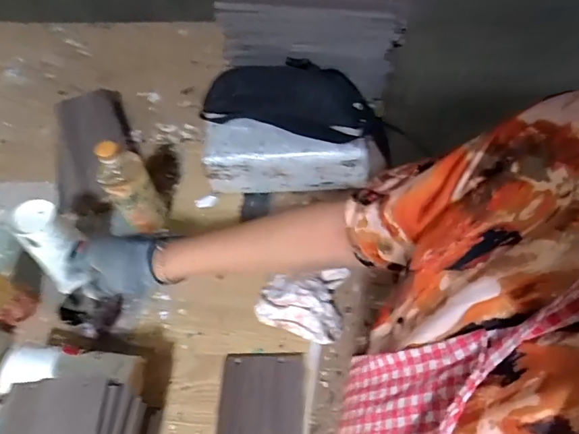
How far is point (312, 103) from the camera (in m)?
0.725
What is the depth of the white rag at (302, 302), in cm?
66.1
